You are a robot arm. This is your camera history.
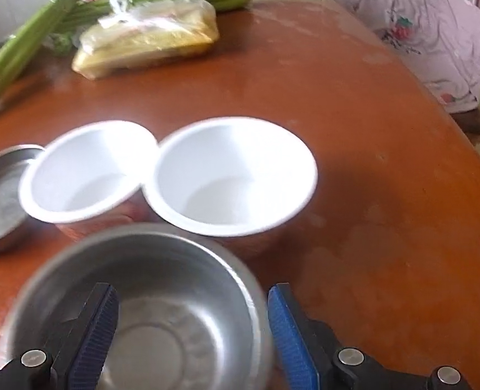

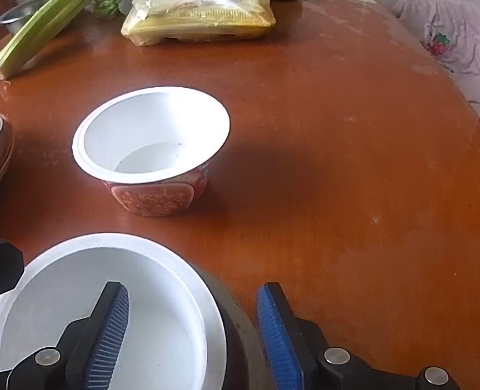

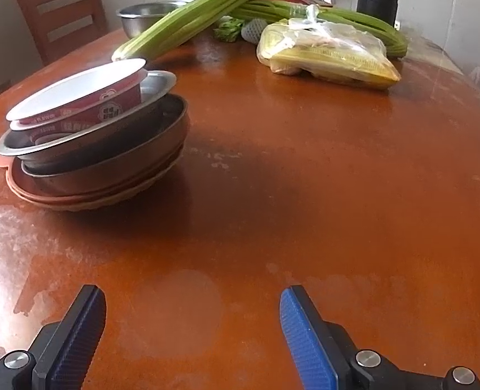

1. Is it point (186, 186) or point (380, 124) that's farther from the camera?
point (380, 124)
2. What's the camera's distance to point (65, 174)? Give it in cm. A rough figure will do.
19
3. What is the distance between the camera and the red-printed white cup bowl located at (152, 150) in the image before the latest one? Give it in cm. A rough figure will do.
28
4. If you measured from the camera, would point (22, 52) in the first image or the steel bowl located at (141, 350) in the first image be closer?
steel bowl located at (141, 350) in the first image
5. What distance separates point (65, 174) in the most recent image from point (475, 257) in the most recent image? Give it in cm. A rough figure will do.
31
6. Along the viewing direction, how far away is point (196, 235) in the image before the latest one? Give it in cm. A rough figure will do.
23
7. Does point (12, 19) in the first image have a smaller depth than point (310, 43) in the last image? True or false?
false
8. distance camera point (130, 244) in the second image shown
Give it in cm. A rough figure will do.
15
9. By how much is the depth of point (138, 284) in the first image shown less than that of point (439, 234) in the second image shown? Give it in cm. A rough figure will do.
3
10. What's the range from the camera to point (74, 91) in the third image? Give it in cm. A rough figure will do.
19
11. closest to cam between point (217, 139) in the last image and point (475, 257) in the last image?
point (475, 257) in the last image
